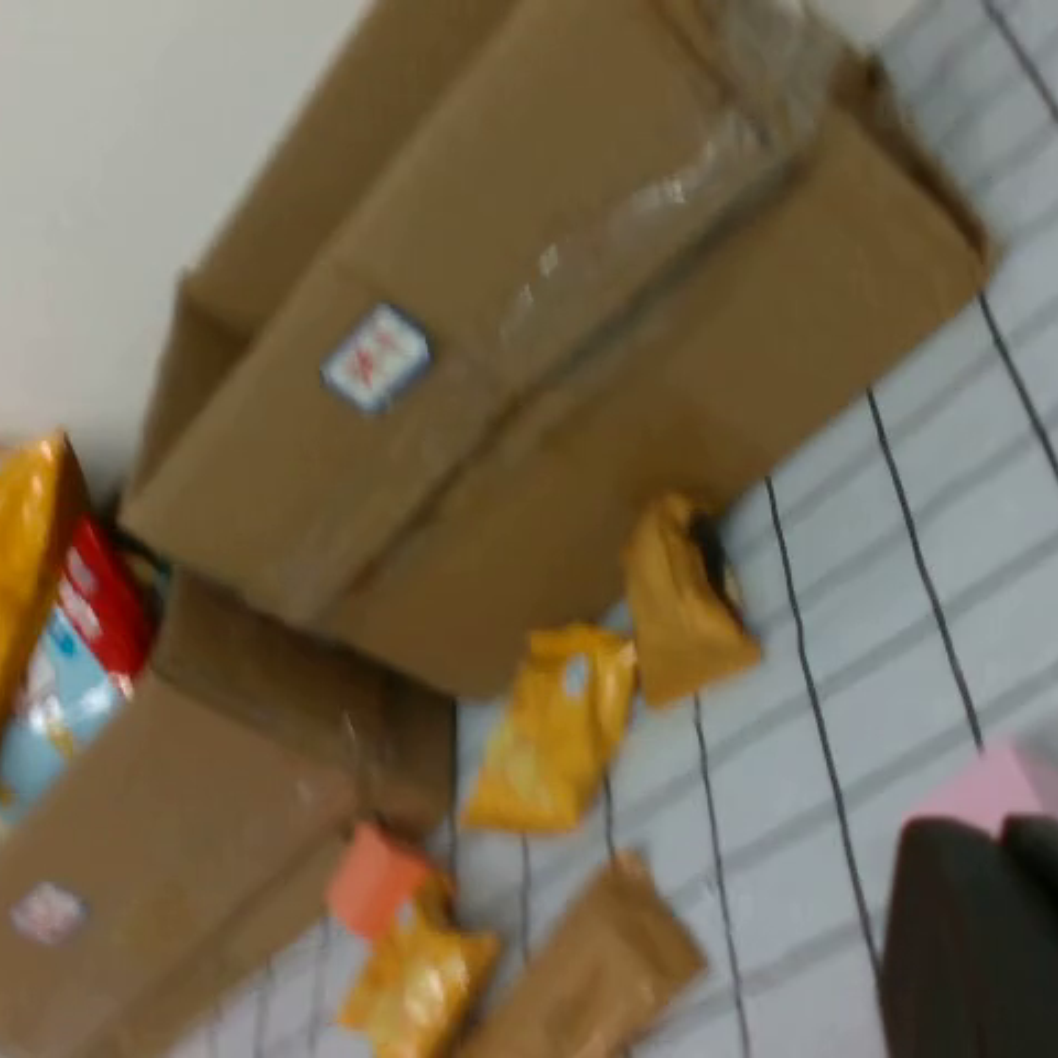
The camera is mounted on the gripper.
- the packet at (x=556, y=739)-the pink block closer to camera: The pink block
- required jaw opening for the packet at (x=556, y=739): 46 mm
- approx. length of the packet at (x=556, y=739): 84 mm
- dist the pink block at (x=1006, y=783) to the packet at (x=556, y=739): 207 mm
